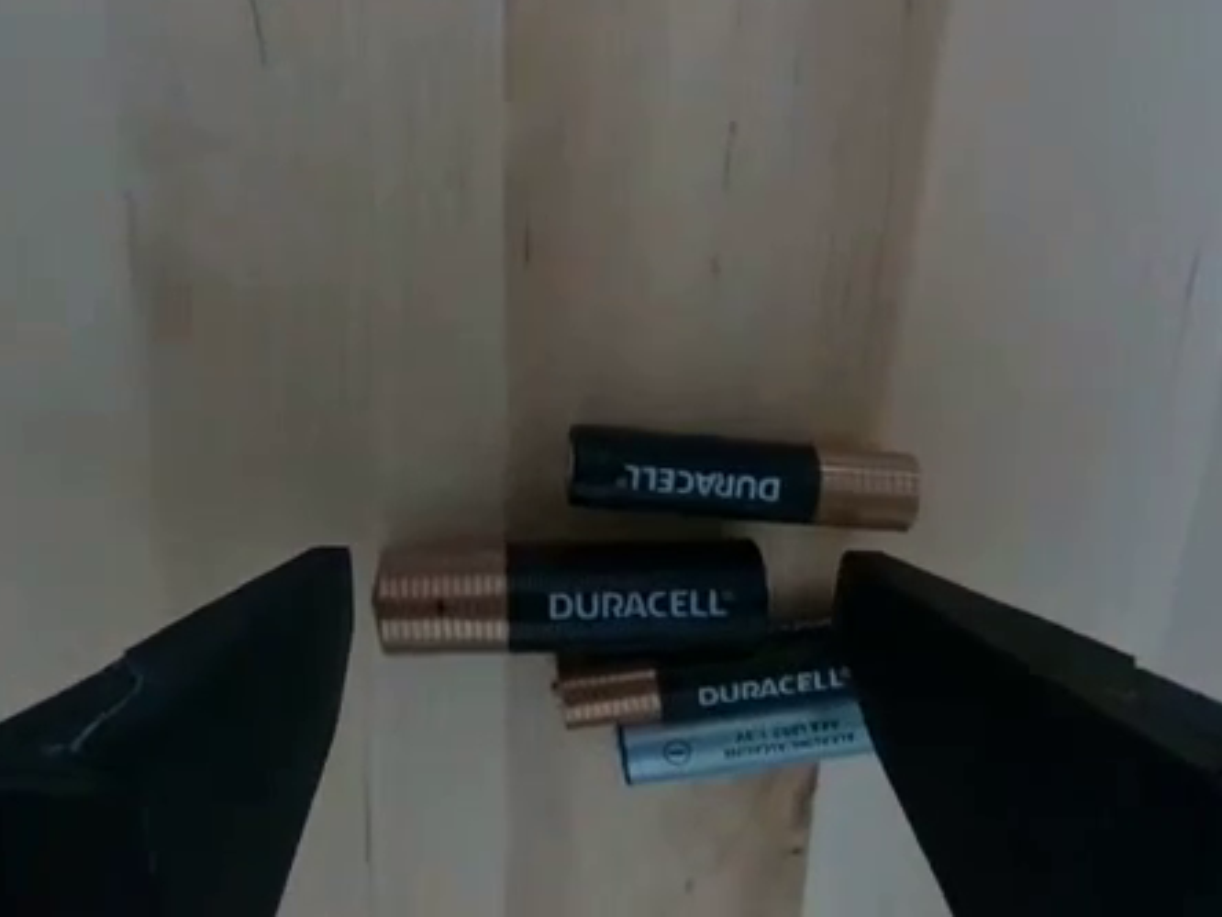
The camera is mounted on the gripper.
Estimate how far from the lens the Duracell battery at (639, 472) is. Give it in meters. 0.106
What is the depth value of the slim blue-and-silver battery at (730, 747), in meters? 0.115
